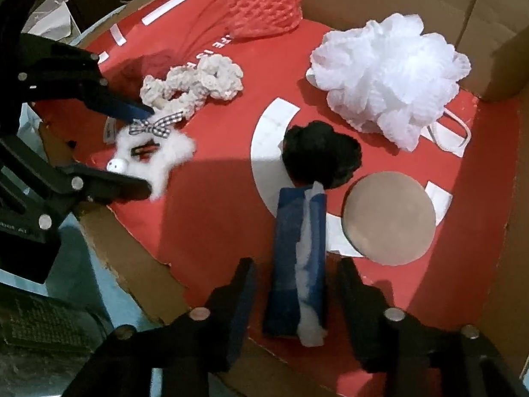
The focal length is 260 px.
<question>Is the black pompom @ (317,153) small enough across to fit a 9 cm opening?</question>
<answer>yes</answer>
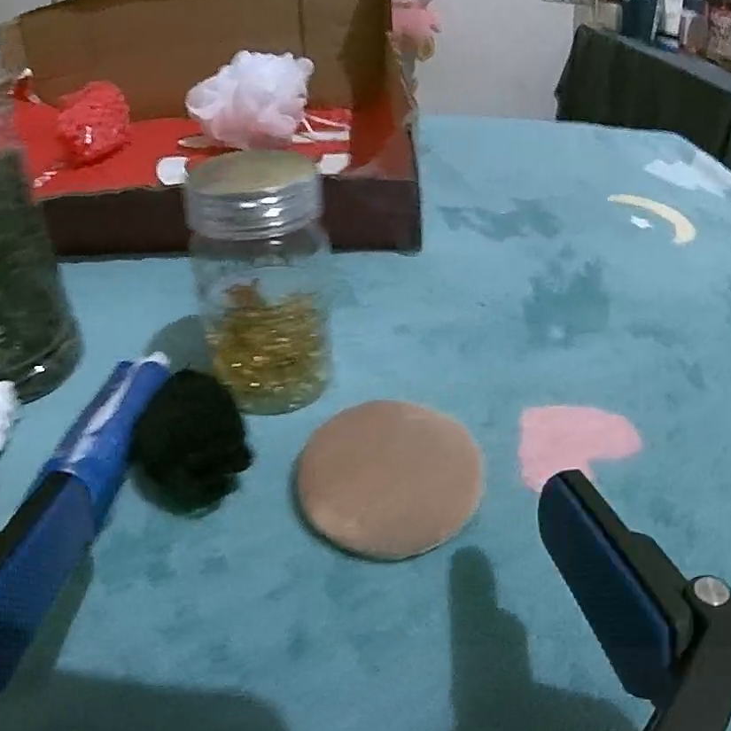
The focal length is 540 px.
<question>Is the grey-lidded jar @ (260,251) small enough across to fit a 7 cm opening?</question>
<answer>yes</answer>
